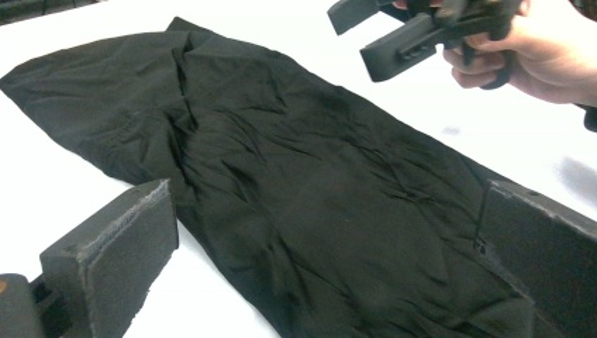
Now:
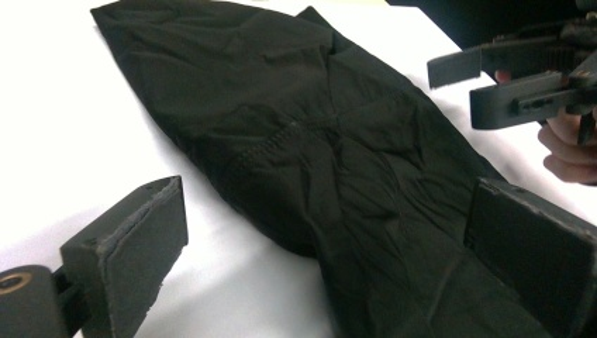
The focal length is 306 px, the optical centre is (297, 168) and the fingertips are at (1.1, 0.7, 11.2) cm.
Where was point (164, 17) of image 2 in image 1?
[49, 70]
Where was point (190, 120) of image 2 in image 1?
[76, 134]
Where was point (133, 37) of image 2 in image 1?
[28, 92]
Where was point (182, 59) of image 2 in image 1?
[69, 95]
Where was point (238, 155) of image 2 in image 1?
[101, 145]
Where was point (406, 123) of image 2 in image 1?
[264, 82]
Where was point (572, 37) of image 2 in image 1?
out of view
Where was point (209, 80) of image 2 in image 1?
[92, 103]
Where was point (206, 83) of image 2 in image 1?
[90, 106]
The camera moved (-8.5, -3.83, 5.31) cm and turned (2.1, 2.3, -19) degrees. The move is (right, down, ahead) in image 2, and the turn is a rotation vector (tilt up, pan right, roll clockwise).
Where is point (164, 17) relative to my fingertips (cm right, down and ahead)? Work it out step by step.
In image 1: (49, 70)
Lens distortion: small
With the camera's turn undone = (49, 70) rotated by (-2.1, -2.3, 19) degrees = (77, 1)
Shift in x = 77 - 164 = -87 px
Pixels from centre = 77 - 297 = -220 px
Depth = (focal length * move right - pixels from centre * move ahead) / shift = (306 * (-8.5) - (-220) * 5.31) / (-87) = (-2601 - (-1168.2)) / (-87) = -1432.8 / (-87) = 16.5 cm
Right of the camera = (x - centre x) * depth / focal length = (164 - 297) * 16.5 / 306 = -7.2 cm
Down from the camera = (y - centre y) * depth / focal length = (17 - 168) * 16.5 / 306 = -8.1 cm
From the fingertips = (right, down, depth) - fingertips = (-7.2, -8.1, 16.5) - (1.1, 0.7, 11.2) = (-8.3, -8.8, 5.3) cm
Would the fingertips close on that exact spot? no
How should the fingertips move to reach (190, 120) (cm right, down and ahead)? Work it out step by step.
In image 1: (76, 134)
Lens distortion: small
With the camera's turn undone = (76, 134) rotated by (-2.1, -2.3, 19) degrees = (81, 71)
Shift in x = 81 - 190 = -109 px
Pixels from centre = 81 - 297 = -216 px
Depth = (focal length * move right - pixels from centre * move ahead) / shift = (306 * (-8.5) - (-216) * 5.31) / (-109) = (-2601 - (-1146.96)) / (-109) = -1454.04 / (-109) = 13.3 cm
Right of the camera = (x - centre x) * depth / focal length = (190 - 297) * 13.3 / 306 = -4.7 cm
Down from the camera = (y - centre y) * depth / focal length = (120 - 168) * 13.3 / 306 = -2.1 cm
From the fingertips = (right, down, depth) - fingertips = (-4.7, -2.1, 13.3) - (1.1, 0.7, 11.2) = (-5.8, -2.8, 2.1) cm
Would the fingertips close on that exact spot? no
